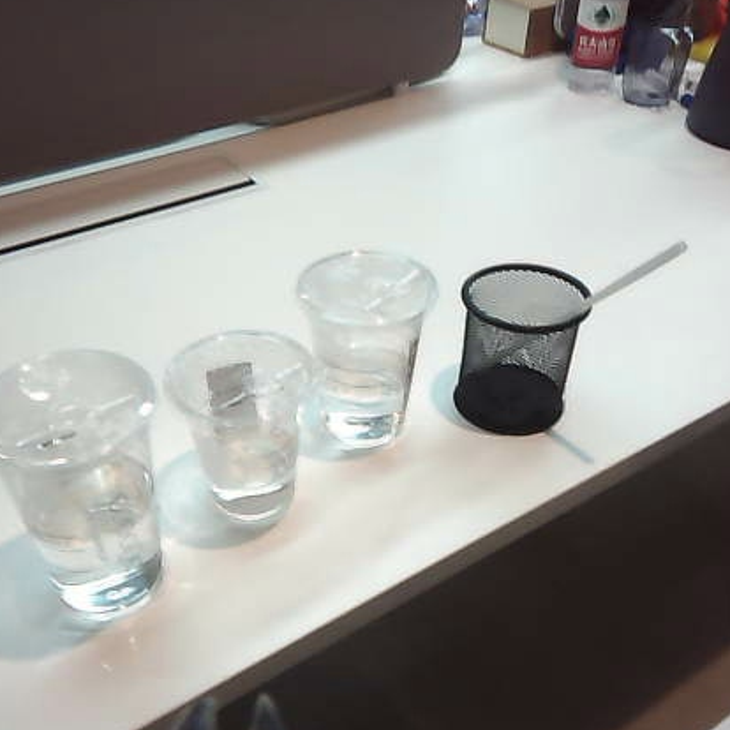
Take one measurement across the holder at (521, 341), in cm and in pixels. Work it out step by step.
Actual size: about 12.8 cm
Edge pixels: (481, 427), (545, 266)
Apparent size = sqrt((545 - 481)^2 + (427 - 266)^2) = 173 px
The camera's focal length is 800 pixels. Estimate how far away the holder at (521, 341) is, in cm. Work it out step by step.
Distance = focal length * actual size / apparent size = 800 * 12.8 / 173 = 59.2 cm
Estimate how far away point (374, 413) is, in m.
0.575
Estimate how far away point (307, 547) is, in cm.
52.7
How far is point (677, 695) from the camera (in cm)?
121.4
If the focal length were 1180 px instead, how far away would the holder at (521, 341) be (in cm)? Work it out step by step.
Distance = focal length * actual size / apparent size = 1180 * 12.8 / 173 = 87.3 cm
